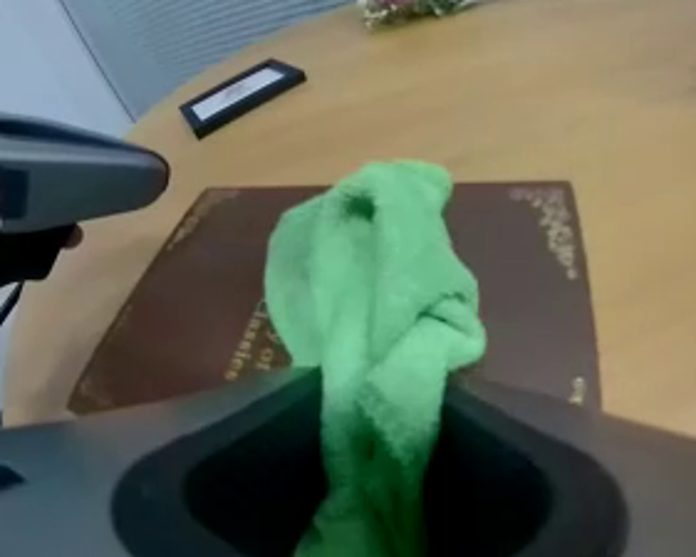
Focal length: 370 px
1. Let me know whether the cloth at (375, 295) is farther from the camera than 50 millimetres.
yes
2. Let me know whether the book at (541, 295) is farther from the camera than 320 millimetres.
no
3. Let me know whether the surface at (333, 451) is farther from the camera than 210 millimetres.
no
